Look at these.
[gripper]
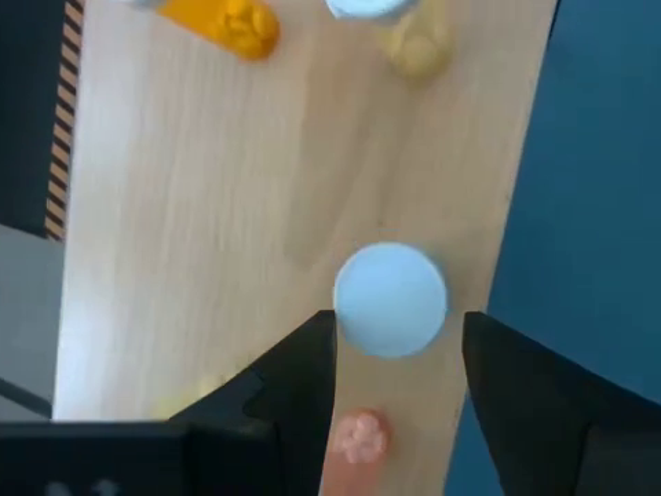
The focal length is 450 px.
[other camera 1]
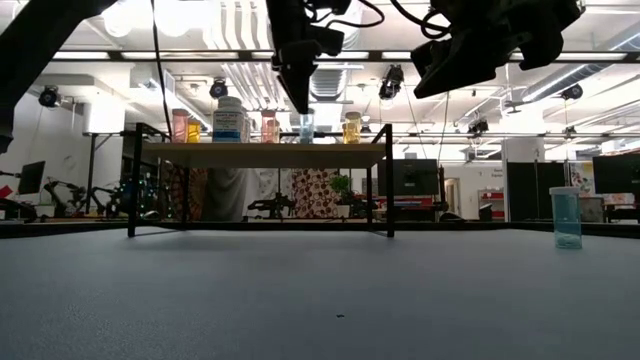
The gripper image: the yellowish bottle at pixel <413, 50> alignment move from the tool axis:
7 mm to the right, then 68 mm up
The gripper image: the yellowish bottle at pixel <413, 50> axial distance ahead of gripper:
61 mm
